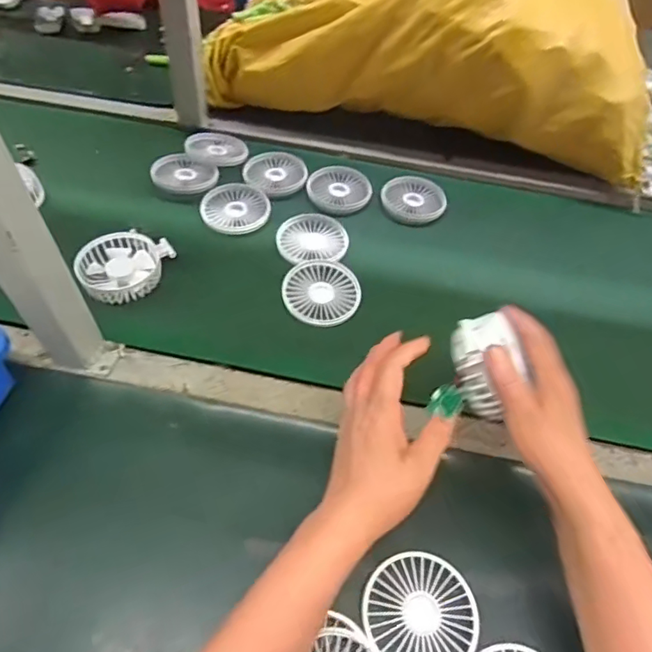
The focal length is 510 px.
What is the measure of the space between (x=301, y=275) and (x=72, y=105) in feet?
1.61

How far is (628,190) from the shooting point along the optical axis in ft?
2.35

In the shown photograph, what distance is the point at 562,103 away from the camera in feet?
2.22

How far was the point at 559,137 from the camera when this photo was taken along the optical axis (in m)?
0.70

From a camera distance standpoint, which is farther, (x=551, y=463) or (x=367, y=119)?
(x=367, y=119)

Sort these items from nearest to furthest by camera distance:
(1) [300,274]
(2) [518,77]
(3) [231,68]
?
(1) [300,274], (2) [518,77], (3) [231,68]

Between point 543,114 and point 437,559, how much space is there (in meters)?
0.59

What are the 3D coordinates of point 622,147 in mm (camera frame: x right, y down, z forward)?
(402, -242, 693)

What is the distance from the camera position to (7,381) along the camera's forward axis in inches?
18.94

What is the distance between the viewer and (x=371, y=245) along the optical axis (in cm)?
69.2

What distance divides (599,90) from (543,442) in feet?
1.83

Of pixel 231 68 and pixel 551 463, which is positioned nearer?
pixel 551 463

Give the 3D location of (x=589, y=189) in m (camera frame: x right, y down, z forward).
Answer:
(0.382, -0.198, 0.743)

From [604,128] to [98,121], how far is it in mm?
718

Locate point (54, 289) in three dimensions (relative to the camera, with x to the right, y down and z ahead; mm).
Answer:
(-232, -31, 437)

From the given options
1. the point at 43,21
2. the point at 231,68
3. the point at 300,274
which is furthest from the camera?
the point at 43,21

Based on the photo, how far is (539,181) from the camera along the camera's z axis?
761mm

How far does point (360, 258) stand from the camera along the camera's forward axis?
68.8cm

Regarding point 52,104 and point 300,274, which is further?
point 52,104

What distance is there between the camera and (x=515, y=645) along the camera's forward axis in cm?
38.3

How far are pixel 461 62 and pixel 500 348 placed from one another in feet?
1.52

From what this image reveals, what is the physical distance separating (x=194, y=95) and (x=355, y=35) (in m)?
0.25

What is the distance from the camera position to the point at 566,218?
2.359ft
